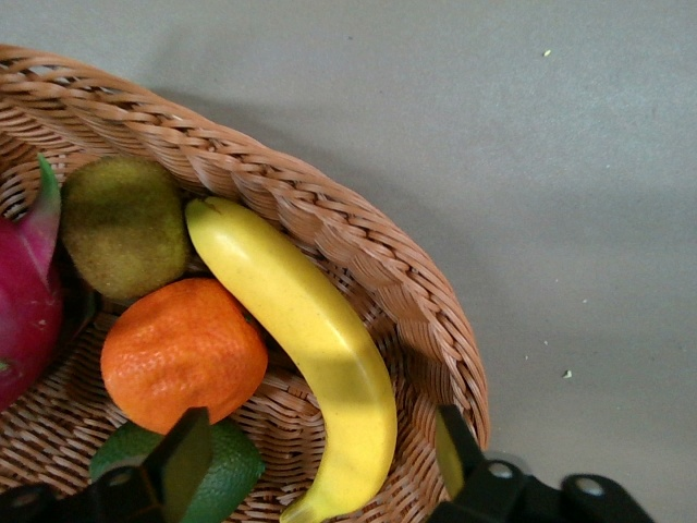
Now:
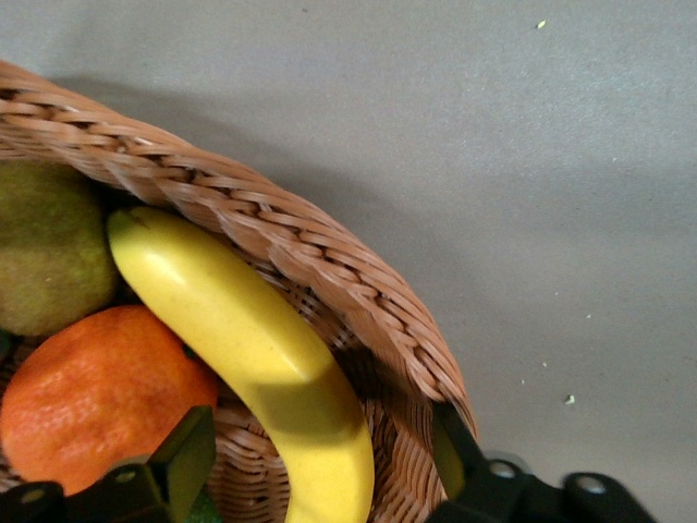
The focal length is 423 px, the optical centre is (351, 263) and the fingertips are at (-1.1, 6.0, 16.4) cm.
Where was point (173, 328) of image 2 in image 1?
[237, 296]
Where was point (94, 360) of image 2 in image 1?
[179, 316]
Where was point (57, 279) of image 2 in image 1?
[148, 252]
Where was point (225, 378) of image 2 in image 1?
[278, 339]
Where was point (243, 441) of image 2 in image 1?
[283, 401]
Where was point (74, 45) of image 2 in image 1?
[159, 63]
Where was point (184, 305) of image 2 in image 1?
[248, 277]
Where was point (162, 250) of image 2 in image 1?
[232, 231]
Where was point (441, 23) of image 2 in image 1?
[463, 50]
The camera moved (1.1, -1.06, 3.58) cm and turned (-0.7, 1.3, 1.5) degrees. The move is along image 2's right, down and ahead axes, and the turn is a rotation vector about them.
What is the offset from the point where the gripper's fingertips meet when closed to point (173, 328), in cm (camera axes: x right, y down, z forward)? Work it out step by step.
Same point in image 1: (237, 296)
Lens distortion: small
Without the rotation = (237, 296) rotated by (0.7, -1.3, -1.5) degrees = (228, 294)
Parallax in x = 228 - 173 = 55 px
Pixels from centre = 228 - 351 = -123 px
Depth = (focal length * move right - pixels from centre * move ahead) / parallax = (423 * 1.1 - (-123) * 3.58) / 55 = (465.3 - (-440.34)) / 55 = 905.64 / 55 = 16.5 cm
Right of the camera = (x - centre x) * depth / focal length = (173 - 351) * 16.5 / 423 = -6.9 cm
Down from the camera = (y - centre y) * depth / focal length = (328 - 263) * 16.5 / 423 = 2.5 cm
Offset = (right, down, depth) - fingertips = (-6.9, 2.5, 16.5) - (-1.1, 6.0, 16.4) = (-5.8, -3.5, 0.1) cm
Would the fingertips close on that exact spot? no
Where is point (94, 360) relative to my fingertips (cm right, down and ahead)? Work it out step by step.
Same point in image 1: (179, 316)
Lens distortion: small
Without the rotation = (179, 316) rotated by (0.7, -1.3, -1.5) degrees = (169, 316)
Parallax in x = 169 - 94 = 75 px
Pixels from centre = 169 - 351 = -182 px
Depth = (focal length * move right - pixels from centre * move ahead) / parallax = (423 * 1.1 - (-182) * 3.58) / 75 = (465.3 - (-651.56)) / 75 = 1116.86 / 75 = 14.9 cm
Right of the camera: about -9.2 cm
Down from the camera: about 3.5 cm
Offset = (right, down, depth) - fingertips = (-9.2, 3.5, 14.9) - (-1.1, 6.0, 16.4) = (-8.1, -2.5, -1.5) cm
Would the fingertips close on that exact spot? no
